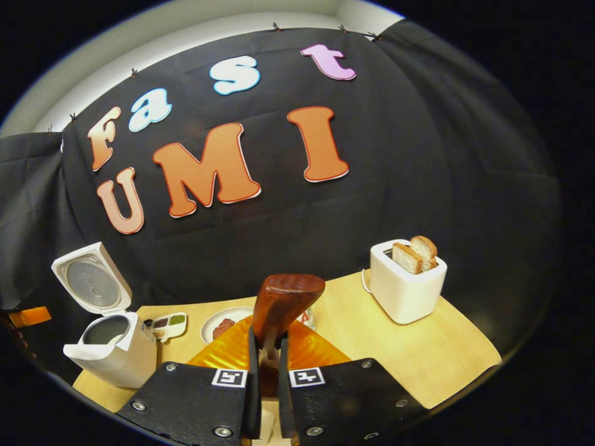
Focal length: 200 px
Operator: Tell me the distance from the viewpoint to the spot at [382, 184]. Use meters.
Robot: 0.690
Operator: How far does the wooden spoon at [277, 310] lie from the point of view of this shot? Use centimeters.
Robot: 8.4
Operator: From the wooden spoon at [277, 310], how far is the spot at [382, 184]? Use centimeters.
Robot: 72.1
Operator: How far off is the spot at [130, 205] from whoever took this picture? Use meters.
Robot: 0.612
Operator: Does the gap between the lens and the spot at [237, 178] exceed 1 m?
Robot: No.
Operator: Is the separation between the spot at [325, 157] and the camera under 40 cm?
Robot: No.
